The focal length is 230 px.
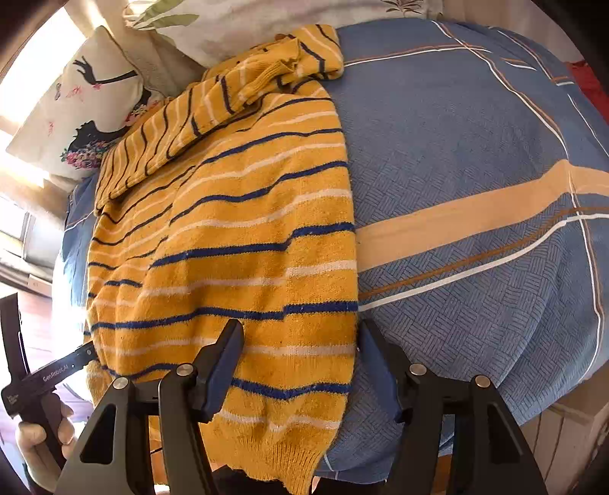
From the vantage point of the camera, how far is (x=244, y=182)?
16.2 centimetres

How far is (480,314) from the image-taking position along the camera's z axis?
9.7 centimetres

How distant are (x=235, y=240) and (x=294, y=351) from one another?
0.079m

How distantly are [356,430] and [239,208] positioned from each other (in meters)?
0.158

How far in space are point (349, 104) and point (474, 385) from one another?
0.705 feet

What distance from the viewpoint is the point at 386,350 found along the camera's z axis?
0.088 meters

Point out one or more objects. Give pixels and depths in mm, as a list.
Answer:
- bedspread [475, 190]: 114 mm
- sweater [236, 243]: 147 mm

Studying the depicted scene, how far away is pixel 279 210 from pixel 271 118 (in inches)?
3.85

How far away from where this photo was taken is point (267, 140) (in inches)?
6.63

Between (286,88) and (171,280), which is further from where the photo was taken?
(286,88)

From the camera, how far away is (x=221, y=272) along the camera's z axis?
5.69 inches

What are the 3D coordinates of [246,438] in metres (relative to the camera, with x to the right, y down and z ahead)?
(-0.035, 0.109, 0.111)

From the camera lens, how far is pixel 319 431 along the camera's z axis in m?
0.104

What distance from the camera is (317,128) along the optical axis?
0.522 ft

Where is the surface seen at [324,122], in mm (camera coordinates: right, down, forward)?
(17, -109, 160)

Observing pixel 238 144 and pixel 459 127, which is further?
pixel 238 144

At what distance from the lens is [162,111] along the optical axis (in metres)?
0.234

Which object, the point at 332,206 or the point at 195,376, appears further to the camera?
the point at 332,206
